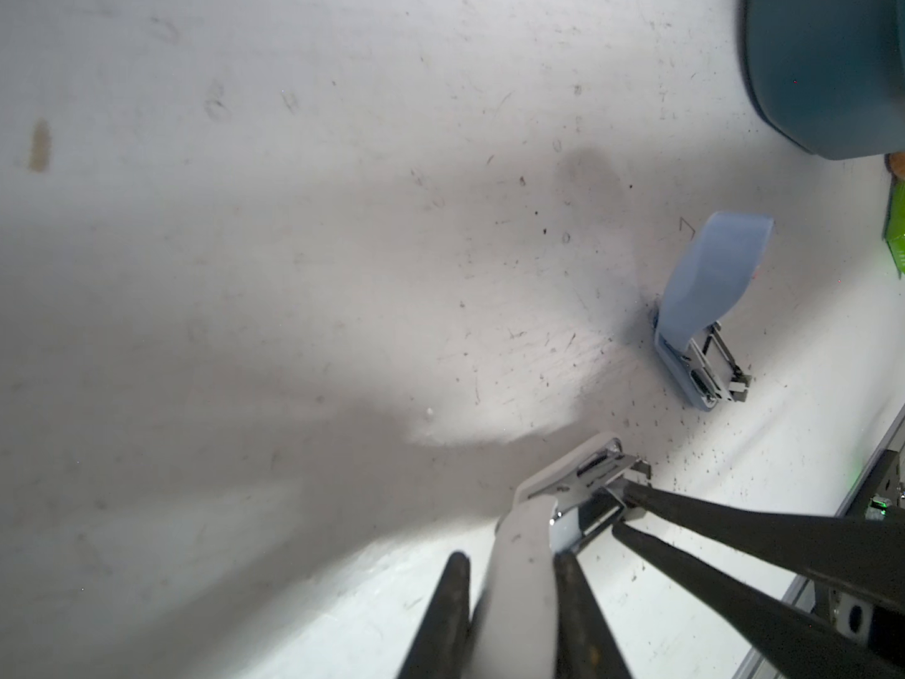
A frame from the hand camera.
<question>Is the metal magazine located at a straight-line distance of at most 100 mm from the gripper's fingertips?
A. No
B. Yes</question>
<answer>B.</answer>
<question>To withdraw sideways from the teal tray at <852, 63>, should the gripper move to the left or to the right?
A. right
B. left</question>
<answer>B.</answer>
<question>How should the gripper move laterally to back off from the blue stapler at <710, 290>: to the right or to the left?
A. left
B. right</question>
<answer>A.</answer>
<question>Which side of the image would the blue stapler at <710, 290> move toward on its way to the white stapler at <518, 588>, the left or the right?
A. right
B. left</question>
<answer>B.</answer>
